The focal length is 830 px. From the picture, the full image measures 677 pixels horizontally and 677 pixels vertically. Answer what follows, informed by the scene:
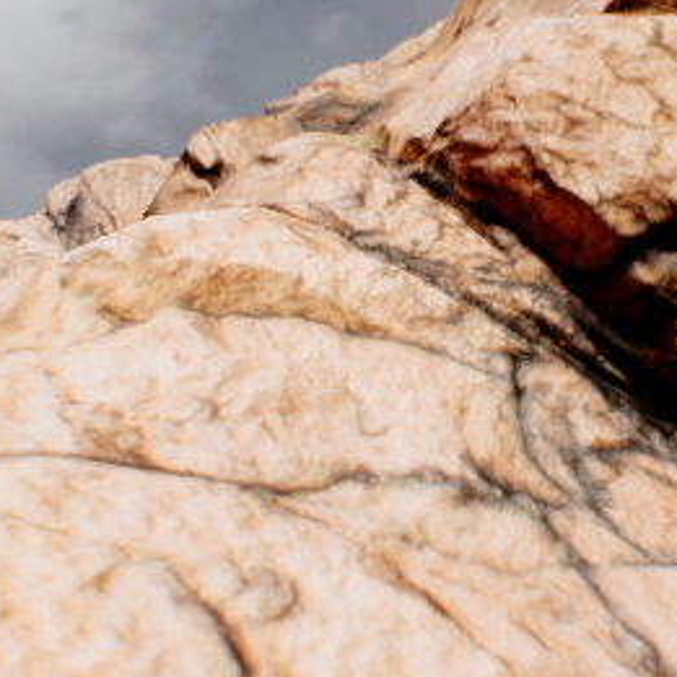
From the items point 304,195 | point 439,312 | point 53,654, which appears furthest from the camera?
point 304,195

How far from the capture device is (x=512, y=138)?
14.0 meters

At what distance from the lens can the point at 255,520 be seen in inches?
336

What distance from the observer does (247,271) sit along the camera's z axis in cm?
1161

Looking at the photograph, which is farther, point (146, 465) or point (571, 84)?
point (571, 84)

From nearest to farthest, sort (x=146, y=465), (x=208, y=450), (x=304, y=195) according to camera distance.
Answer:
(x=146, y=465) < (x=208, y=450) < (x=304, y=195)

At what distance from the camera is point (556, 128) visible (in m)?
13.7

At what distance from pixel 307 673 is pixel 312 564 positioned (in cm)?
138

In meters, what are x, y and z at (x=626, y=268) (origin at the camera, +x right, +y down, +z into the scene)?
(4.69, -1.19, 13.44)

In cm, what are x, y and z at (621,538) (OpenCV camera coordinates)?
(354, 244, 1062)

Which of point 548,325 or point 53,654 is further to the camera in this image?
point 548,325

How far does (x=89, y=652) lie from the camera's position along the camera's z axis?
628 centimetres

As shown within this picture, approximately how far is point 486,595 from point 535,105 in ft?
28.2

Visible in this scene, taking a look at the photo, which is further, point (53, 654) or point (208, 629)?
point (208, 629)

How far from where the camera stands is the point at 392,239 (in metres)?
13.9

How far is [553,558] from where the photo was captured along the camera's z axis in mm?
9832

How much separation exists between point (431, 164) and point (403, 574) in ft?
28.1

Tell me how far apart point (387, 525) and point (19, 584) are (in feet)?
13.3

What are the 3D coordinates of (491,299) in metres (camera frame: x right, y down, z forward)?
(2.53, -0.70, 13.67)

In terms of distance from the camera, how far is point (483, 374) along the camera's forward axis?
12385 millimetres

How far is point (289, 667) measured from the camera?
6.93 meters

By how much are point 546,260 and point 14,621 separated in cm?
1045

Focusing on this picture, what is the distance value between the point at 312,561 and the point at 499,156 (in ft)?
28.0
